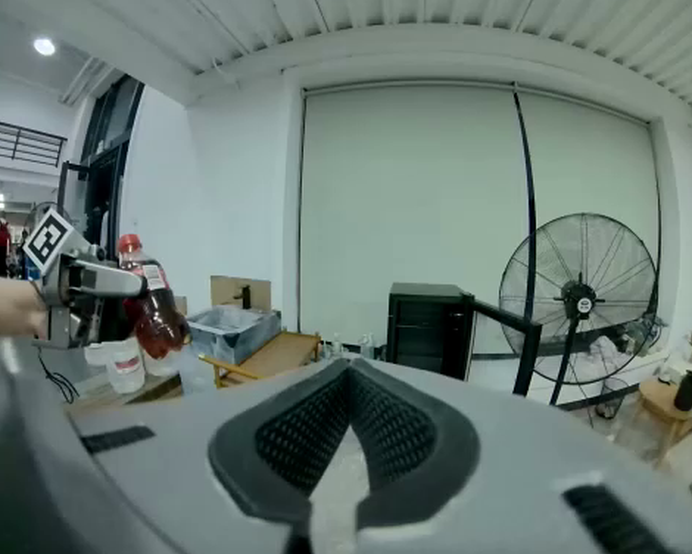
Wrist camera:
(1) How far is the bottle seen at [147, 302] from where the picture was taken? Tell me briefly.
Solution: The camera is separated from the bottle seen at [147, 302] by 21.8 centimeters.
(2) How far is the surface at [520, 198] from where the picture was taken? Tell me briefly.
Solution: The camera is separated from the surface at [520, 198] by 130.5 centimeters.
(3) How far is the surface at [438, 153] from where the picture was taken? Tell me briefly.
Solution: The camera is separated from the surface at [438, 153] by 140.7 centimeters.
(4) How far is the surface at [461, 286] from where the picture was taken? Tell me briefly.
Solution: The camera is separated from the surface at [461, 286] by 149.2 centimeters.
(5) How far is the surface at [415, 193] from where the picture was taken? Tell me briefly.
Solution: The camera is separated from the surface at [415, 193] by 148.6 centimeters.
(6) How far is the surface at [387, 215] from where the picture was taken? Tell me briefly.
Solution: The camera is separated from the surface at [387, 215] by 155.3 centimeters.
